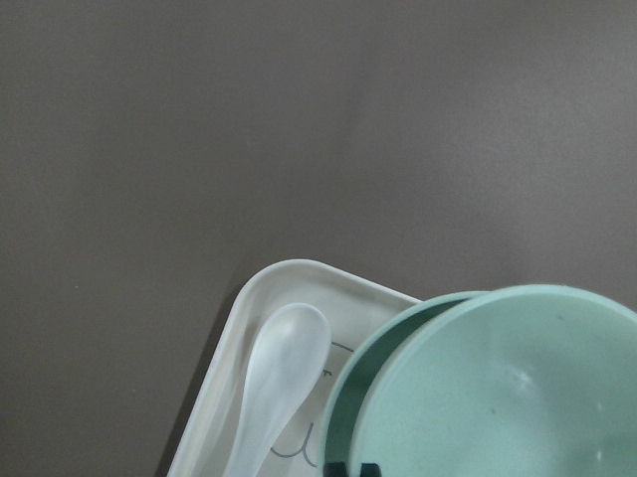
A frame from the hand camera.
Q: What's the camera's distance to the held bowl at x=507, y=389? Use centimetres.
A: 20.6 centimetres from the camera.
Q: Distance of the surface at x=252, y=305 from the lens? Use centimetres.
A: 23.5 centimetres or so.
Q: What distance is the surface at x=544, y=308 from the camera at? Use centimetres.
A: Around 19.5 centimetres.
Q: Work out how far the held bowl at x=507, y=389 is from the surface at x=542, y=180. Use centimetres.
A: Looks like 12.3 centimetres.
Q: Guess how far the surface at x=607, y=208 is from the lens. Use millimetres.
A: About 265 millimetres from the camera.
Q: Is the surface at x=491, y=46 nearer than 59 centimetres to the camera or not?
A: yes
